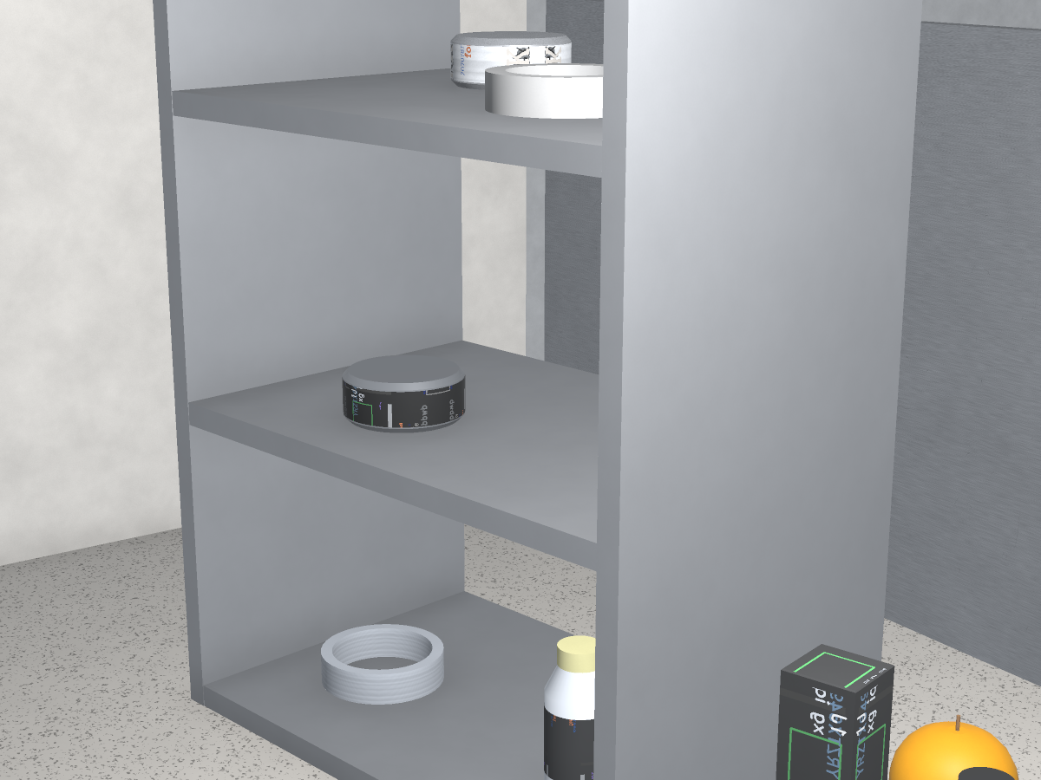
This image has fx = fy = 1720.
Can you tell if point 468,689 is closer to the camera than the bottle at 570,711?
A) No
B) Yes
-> A
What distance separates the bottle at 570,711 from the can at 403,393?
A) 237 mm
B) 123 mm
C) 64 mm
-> A
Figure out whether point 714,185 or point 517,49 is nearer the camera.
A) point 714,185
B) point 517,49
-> A
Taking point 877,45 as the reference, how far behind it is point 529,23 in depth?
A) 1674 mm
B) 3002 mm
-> B
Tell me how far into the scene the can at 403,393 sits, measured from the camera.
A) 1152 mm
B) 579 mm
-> A
